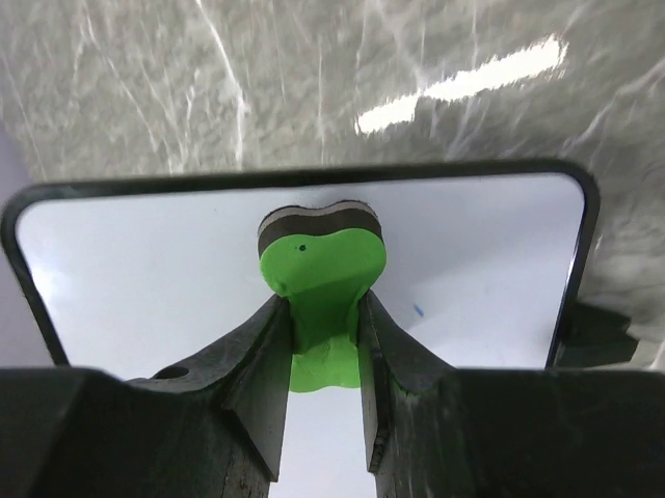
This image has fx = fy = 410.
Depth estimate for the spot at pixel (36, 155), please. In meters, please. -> 0.516 meters
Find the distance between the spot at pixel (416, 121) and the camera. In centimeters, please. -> 20.1 centimeters
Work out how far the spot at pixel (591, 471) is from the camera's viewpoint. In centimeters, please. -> 2.9 centimeters
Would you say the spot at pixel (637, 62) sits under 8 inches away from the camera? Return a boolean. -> true
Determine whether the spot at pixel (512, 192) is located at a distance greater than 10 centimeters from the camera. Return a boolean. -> true
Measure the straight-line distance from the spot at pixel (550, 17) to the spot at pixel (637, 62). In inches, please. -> 1.4 inches
